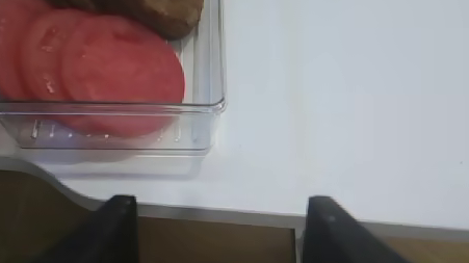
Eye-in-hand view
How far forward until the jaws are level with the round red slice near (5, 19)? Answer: About 7.2 in.
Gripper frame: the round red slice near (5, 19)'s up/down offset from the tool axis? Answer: 0.8 in up.
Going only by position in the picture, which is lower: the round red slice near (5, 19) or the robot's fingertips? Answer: The robot's fingertips.
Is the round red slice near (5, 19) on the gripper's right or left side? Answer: Left.
